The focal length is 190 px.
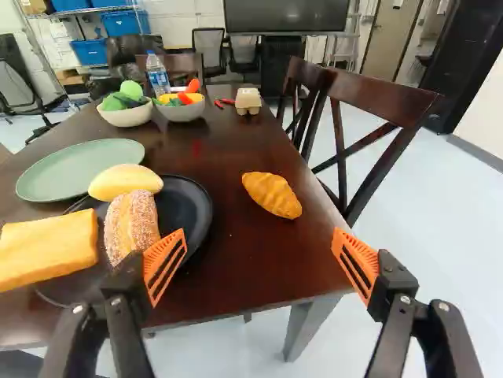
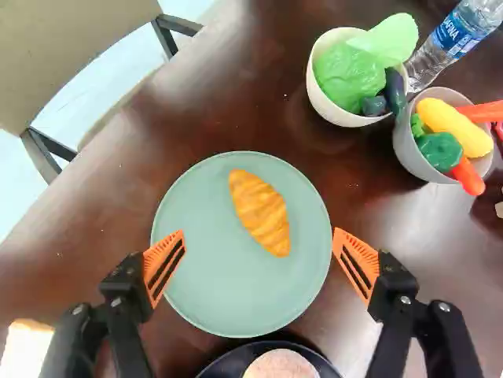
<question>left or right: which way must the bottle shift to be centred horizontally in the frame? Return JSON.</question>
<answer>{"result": "left"}</answer>
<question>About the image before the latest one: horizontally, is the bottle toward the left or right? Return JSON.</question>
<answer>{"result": "left"}</answer>
